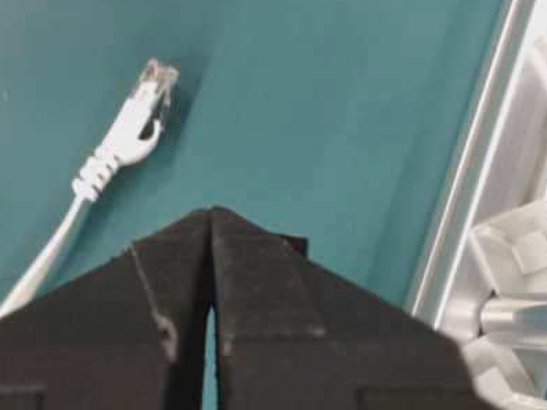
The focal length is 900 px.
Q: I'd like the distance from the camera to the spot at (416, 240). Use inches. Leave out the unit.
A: 9.3
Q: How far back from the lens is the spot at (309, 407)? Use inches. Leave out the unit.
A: 3.0
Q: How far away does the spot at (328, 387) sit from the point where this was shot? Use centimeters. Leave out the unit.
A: 8.0
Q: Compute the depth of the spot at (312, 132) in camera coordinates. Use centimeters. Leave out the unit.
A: 23.9
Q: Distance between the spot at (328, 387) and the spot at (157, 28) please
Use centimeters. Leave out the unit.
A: 17.4
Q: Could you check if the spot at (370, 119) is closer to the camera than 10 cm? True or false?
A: false
